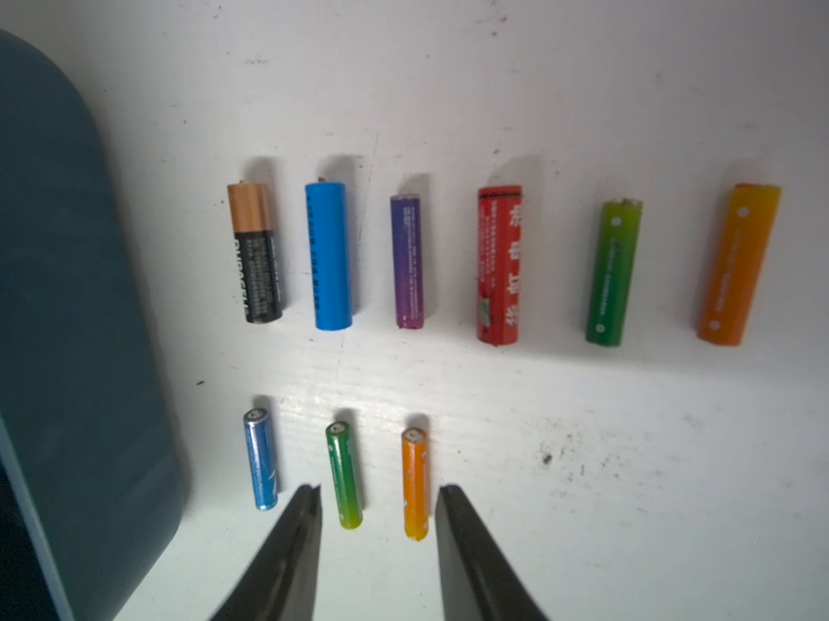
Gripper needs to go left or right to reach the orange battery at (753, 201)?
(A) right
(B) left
(A)

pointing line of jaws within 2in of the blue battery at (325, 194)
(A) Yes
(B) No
(B)

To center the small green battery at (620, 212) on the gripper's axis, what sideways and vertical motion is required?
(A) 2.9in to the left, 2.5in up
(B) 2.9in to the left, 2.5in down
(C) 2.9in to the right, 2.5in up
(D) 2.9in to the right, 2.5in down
(C)

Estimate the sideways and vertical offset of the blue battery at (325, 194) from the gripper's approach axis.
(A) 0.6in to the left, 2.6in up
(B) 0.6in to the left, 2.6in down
(A)

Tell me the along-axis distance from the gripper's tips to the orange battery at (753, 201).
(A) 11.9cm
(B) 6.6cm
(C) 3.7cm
(C)

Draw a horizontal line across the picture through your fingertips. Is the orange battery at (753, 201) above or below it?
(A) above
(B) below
(A)

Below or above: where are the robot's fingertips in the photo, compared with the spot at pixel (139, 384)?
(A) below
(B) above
(A)

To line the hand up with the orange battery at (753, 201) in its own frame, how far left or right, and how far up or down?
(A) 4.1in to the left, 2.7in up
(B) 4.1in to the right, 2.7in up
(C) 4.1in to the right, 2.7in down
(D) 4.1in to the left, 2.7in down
(B)

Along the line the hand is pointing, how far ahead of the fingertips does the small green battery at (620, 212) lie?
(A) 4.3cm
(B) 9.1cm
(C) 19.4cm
(A)

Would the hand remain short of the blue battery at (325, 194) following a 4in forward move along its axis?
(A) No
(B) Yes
(A)

